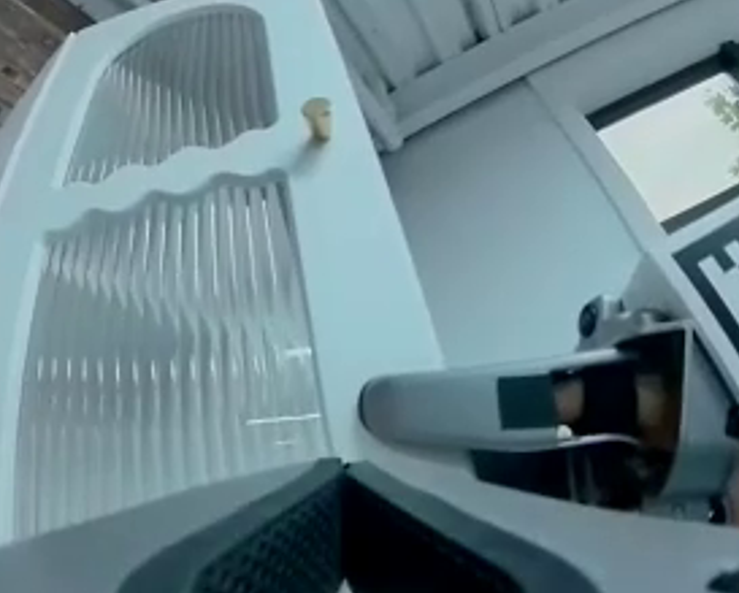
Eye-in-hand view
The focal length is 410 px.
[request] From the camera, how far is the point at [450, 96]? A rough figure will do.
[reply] 161 cm
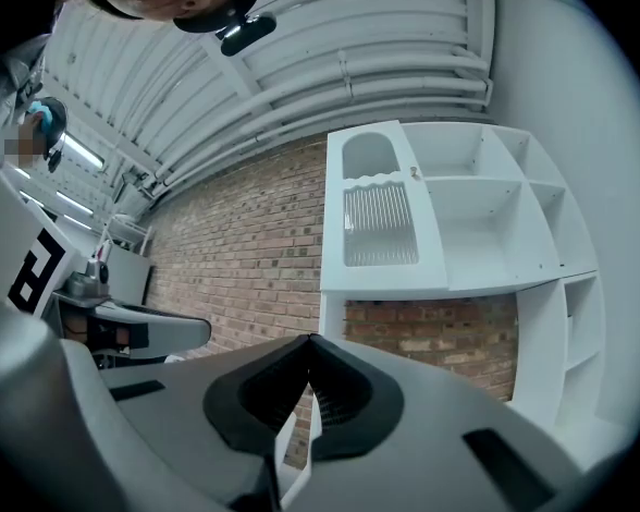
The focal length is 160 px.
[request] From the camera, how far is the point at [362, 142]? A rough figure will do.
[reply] 62 cm
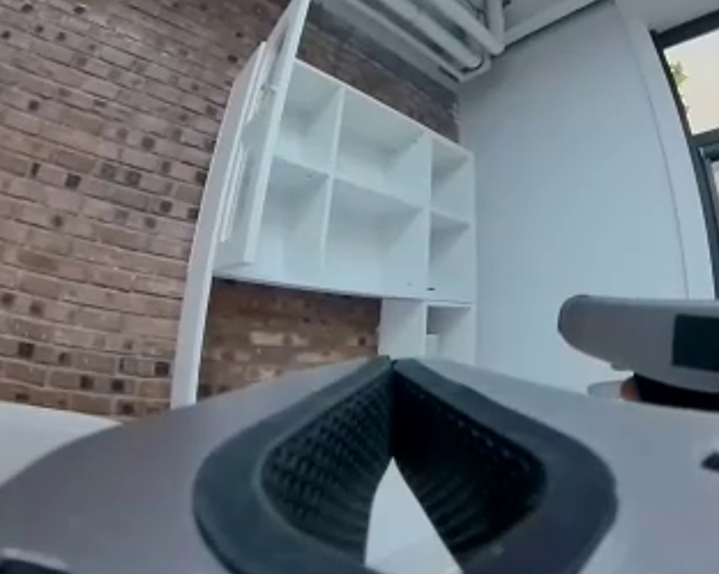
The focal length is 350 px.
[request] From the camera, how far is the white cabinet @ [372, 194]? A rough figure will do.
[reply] 110 cm
